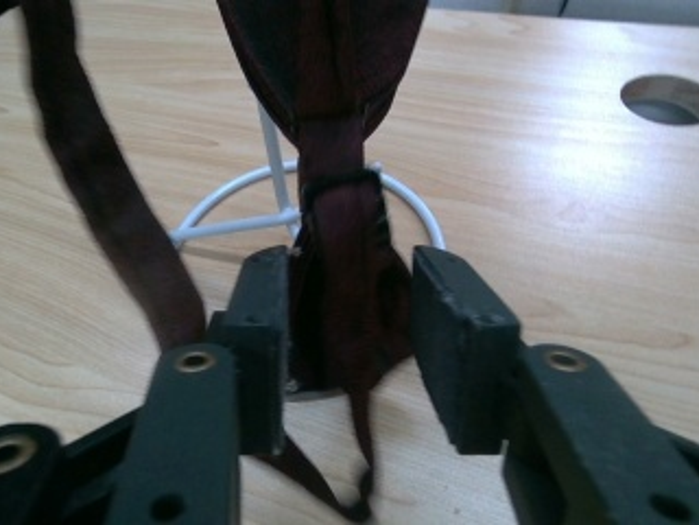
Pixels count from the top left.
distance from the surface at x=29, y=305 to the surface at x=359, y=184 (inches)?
8.3 in.
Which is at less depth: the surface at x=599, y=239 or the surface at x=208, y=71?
The surface at x=599, y=239.
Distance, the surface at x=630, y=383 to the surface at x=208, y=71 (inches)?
12.5 in.
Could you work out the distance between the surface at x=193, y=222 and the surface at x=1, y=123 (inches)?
7.7 in.
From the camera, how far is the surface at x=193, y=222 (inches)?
9.6 in.
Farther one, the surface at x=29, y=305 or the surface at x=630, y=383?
The surface at x=29, y=305.
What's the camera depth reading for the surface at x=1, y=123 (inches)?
12.5 in.
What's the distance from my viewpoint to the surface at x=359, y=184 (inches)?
3.5 in.
